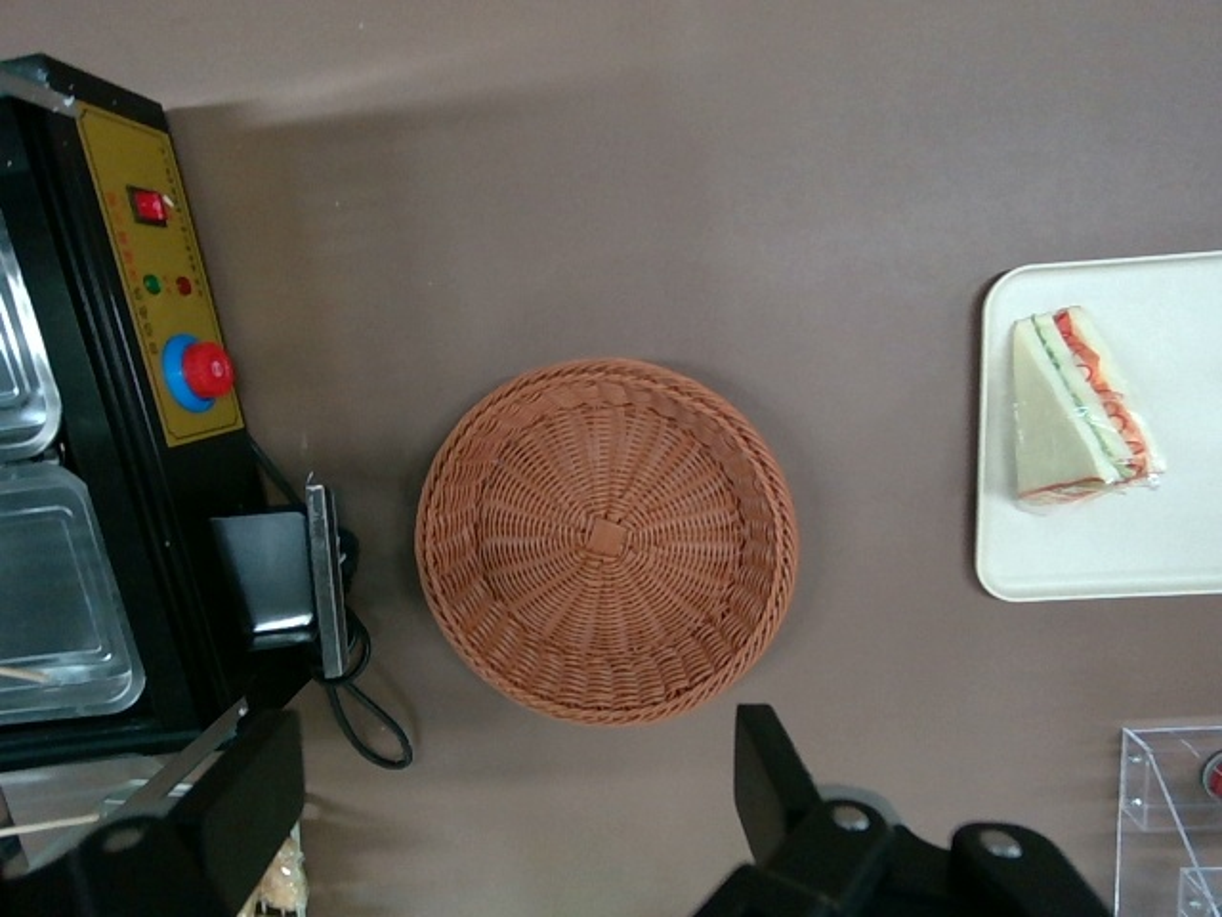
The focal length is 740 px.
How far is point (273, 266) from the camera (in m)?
0.60
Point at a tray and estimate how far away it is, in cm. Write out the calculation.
Position in the image: (1135, 543)
Opposite edges: (1098, 262), (1098, 597)
Span in the image = 597 − 262 = 335 px
Actual span ≈ 26.5 cm
Depth = focal length × actual span ÷ span in the image = 740 × 26.5 ÷ 335 = 58.5 cm
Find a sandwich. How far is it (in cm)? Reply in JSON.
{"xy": [1083, 444], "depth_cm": 50.7}
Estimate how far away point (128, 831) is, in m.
0.10
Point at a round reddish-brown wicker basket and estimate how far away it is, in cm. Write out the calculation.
Position in the image: (608, 530)
Opposite edges: (417, 541), (797, 541)
Span in the image = 797 − 417 = 380 px
Actual span ≈ 29.1 cm
Depth = focal length × actual span ÷ span in the image = 740 × 29.1 ÷ 380 = 56.7 cm
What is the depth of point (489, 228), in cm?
57.8
